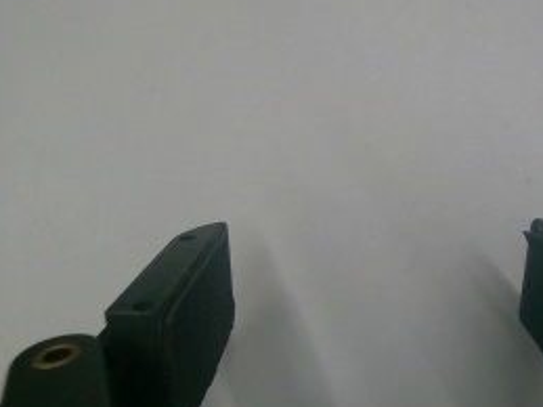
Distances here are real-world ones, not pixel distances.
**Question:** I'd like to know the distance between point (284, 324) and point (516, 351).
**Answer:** 5 cm

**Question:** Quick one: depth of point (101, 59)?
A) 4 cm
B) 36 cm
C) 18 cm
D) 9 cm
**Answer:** C)

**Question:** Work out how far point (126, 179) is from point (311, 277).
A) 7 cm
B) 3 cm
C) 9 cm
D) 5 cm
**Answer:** A)

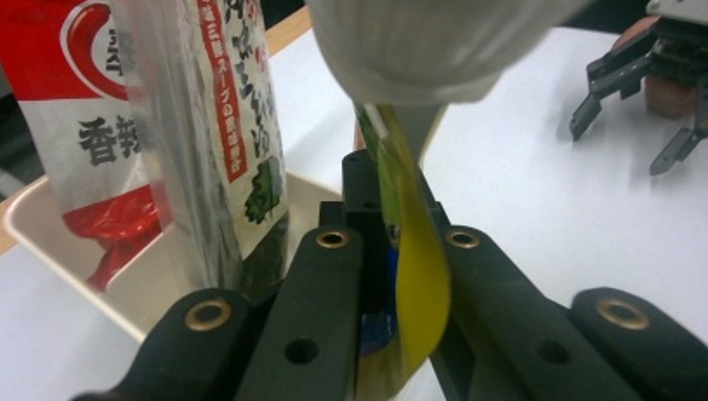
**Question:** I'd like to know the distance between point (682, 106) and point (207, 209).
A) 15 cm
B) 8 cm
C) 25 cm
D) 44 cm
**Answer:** D)

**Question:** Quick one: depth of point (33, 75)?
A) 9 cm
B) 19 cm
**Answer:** B)

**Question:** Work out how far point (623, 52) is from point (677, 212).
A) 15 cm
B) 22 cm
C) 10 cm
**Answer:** A)

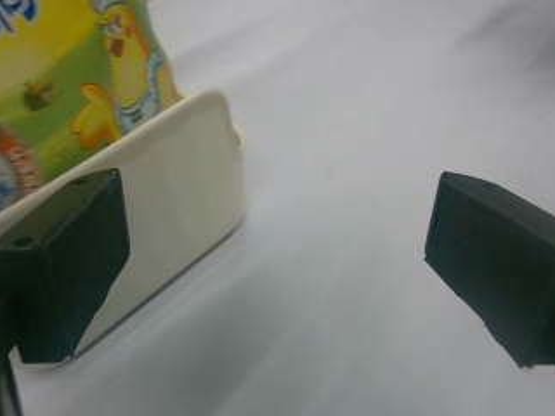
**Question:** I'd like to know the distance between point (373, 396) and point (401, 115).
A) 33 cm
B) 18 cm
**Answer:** B)

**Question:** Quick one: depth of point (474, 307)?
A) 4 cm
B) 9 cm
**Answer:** B)

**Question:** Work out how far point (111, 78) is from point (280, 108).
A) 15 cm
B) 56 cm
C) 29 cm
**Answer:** A)

